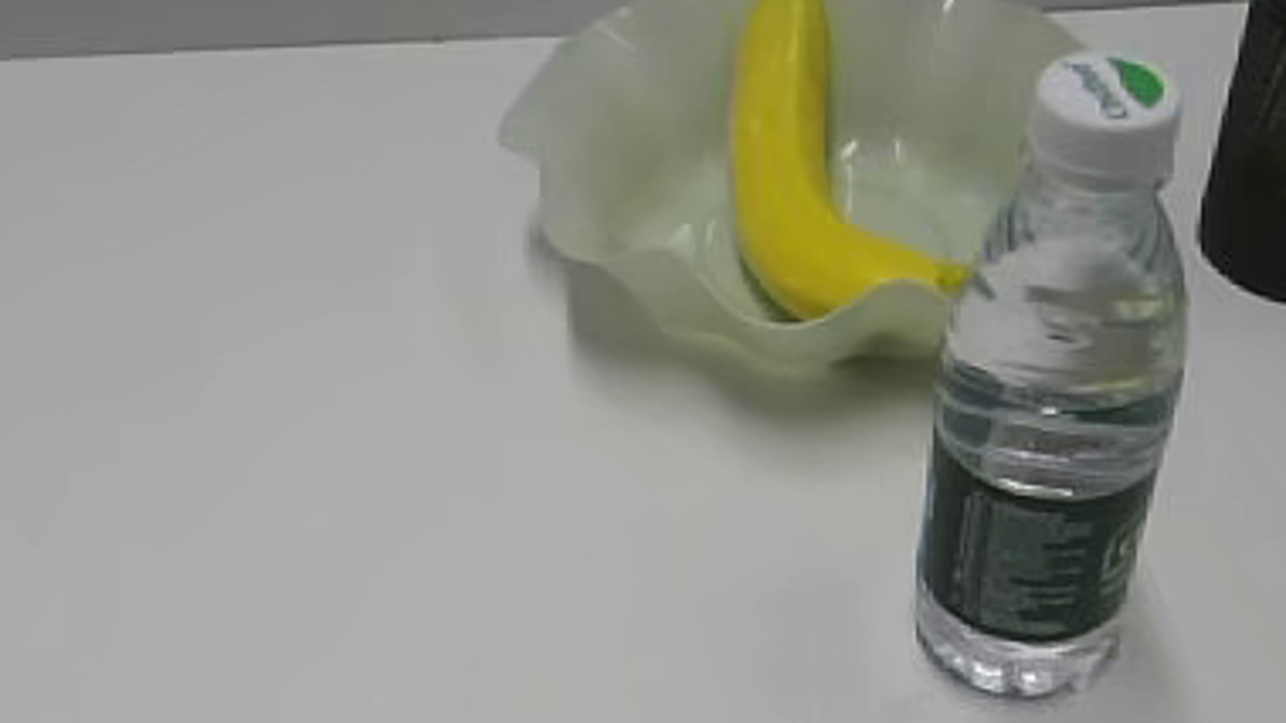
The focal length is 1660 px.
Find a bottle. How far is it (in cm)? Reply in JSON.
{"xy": [1060, 371], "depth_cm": 37.0}
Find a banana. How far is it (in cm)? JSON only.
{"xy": [812, 259], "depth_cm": 53.8}
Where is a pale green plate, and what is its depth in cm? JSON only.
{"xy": [941, 62], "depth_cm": 62.0}
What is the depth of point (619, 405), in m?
0.536
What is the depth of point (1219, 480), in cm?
51.6
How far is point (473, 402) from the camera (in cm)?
53.6
